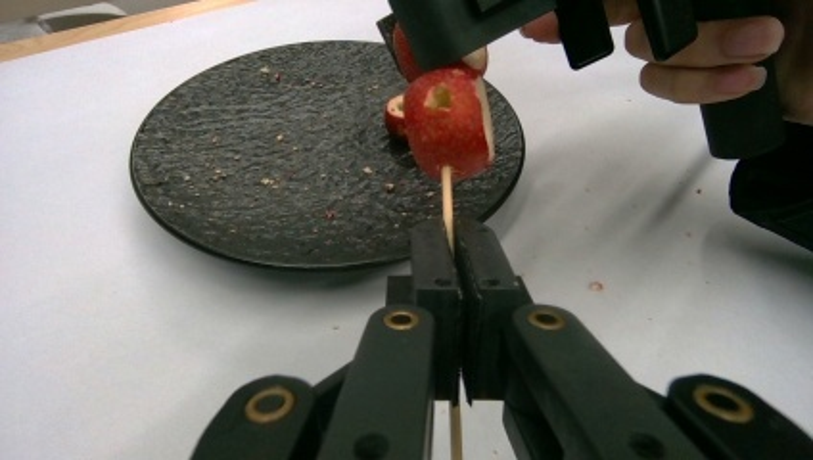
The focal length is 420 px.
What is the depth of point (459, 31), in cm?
11.3
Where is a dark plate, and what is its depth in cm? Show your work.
Pixel: (278, 181)
Edges: (135, 187), (400, 143)
Size in pixels = sqrt((400 - 135)^2 + (187 - 143)^2) = 269 px
Physical size: about 13.5 cm
Depth = focal length * physical size / size in pixels = 420 * 13.5 / 269 = 21.1 cm
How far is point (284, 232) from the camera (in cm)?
18.4
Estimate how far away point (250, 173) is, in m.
0.216
